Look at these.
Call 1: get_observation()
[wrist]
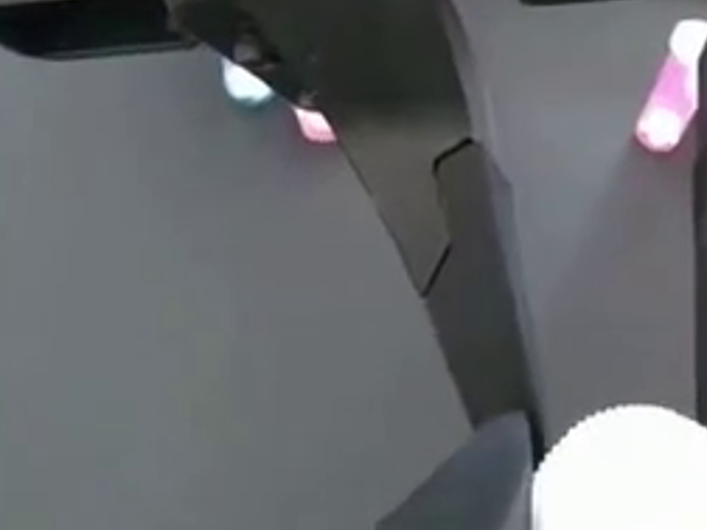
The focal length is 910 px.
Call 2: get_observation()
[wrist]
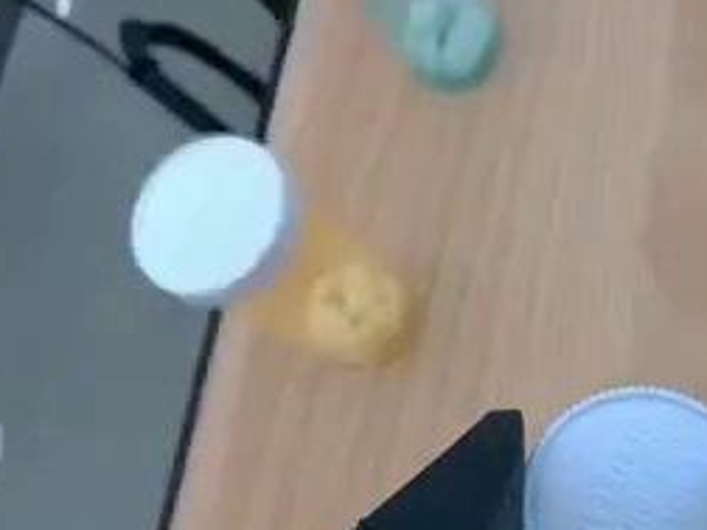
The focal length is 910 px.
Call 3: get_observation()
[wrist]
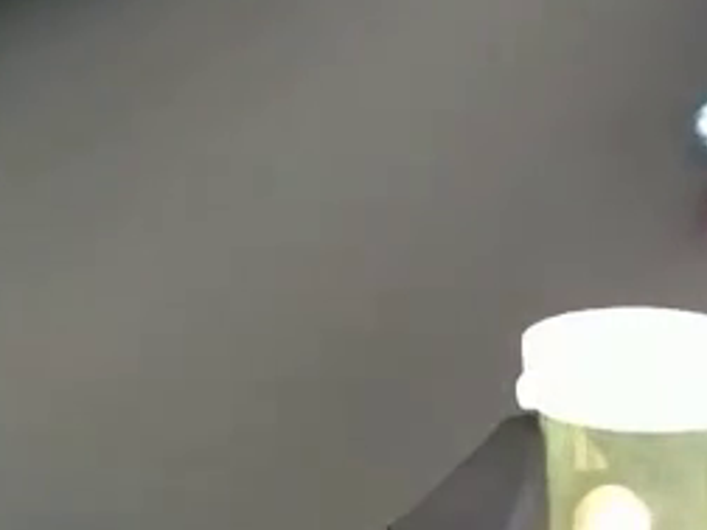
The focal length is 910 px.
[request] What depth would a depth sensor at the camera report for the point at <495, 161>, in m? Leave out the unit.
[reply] 0.327
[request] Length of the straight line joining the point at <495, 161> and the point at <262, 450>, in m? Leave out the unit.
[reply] 0.130
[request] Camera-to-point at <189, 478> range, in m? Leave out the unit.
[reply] 0.268
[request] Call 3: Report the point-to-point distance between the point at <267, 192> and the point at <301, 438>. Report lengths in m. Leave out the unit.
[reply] 0.078
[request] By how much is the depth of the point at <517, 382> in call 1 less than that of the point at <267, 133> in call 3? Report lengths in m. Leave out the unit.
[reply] 0.190
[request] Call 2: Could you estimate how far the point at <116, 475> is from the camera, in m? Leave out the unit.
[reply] 1.289
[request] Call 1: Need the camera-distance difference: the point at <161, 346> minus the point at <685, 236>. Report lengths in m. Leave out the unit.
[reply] -0.055
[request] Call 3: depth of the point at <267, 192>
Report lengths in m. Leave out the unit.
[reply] 0.298
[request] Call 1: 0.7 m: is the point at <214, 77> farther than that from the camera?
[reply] No
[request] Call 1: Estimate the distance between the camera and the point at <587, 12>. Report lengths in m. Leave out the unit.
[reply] 0.485
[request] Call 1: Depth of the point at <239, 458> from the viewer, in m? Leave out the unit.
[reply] 0.322
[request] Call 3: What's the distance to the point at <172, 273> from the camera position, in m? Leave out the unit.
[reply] 0.282
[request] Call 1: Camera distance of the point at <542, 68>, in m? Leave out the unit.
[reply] 0.455
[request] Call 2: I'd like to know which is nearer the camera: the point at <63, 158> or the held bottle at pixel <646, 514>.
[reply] held bottle at pixel <646, 514>
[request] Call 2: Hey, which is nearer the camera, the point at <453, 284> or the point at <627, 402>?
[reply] point at <627, 402>
